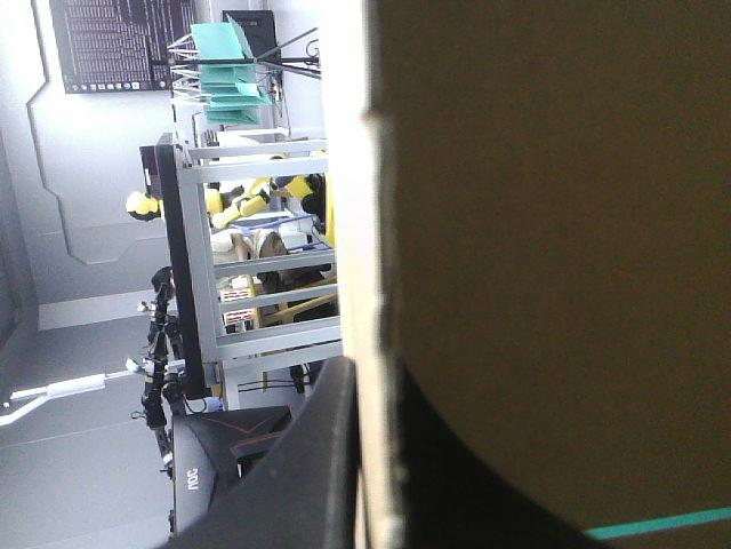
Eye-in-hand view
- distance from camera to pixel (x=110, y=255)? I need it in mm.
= 5274
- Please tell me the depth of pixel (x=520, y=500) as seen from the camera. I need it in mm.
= 67
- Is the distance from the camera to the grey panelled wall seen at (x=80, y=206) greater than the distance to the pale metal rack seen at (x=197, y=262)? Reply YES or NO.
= YES
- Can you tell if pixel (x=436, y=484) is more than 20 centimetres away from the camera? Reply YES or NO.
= NO
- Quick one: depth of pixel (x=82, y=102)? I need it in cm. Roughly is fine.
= 496
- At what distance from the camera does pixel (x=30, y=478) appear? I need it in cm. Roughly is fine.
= 367
